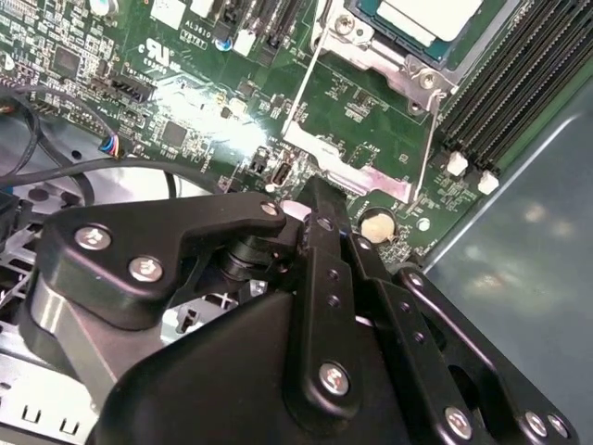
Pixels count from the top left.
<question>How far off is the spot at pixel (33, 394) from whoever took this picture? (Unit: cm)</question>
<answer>Approximately 17.8cm.</answer>
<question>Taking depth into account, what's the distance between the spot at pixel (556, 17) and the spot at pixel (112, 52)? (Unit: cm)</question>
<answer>It's about 20.5cm.</answer>
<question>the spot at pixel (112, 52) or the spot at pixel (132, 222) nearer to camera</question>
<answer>Looks like the spot at pixel (132, 222).</answer>
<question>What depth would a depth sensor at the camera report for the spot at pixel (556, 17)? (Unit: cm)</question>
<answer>16.2cm from the camera.</answer>
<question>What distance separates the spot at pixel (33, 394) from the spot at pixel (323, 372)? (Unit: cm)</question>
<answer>Best guess: 18.3cm.</answer>
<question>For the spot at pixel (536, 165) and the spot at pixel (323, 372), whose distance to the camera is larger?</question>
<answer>The spot at pixel (536, 165), it's more distant.</answer>
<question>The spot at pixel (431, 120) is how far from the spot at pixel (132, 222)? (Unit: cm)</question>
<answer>~15.8cm</answer>
